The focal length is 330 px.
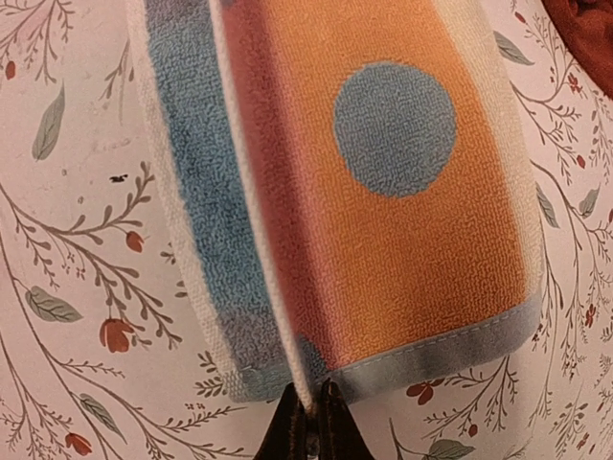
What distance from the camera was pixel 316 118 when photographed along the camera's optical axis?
0.321 feet

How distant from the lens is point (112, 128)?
0.088 meters

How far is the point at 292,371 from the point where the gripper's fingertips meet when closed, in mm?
10

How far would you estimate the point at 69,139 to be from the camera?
8.4cm

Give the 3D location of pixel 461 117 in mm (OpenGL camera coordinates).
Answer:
(54, 39, -103)

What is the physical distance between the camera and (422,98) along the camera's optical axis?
10.1cm

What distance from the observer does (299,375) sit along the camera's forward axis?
0.314 feet

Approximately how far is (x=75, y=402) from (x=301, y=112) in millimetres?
130

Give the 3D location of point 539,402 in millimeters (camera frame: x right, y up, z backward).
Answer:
(131, -99, -134)

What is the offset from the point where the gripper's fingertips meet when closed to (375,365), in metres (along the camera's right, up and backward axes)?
(0.022, 0.004, -0.012)

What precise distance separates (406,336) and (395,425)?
0.043 m

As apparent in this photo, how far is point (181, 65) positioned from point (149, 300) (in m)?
0.074

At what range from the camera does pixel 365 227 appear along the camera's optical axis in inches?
4.03

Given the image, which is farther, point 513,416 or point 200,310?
point 513,416

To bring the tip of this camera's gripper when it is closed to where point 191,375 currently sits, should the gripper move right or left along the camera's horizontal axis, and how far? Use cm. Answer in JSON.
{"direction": "left", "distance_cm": 4.0}

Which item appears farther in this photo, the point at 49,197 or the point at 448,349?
the point at 448,349

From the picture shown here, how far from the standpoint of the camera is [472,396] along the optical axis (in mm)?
121

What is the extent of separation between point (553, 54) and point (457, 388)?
181 millimetres

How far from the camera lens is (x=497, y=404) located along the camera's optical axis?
0.412 ft

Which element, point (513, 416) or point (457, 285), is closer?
point (457, 285)

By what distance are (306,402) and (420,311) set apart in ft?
0.164

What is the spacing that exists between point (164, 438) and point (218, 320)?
0.177 feet

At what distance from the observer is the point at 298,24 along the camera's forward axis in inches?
3.66

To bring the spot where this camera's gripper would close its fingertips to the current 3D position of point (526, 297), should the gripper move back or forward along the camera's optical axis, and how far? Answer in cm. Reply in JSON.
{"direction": "forward", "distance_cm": 1.9}

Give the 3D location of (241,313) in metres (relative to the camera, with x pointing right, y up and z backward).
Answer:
(-0.020, -0.026, -0.096)
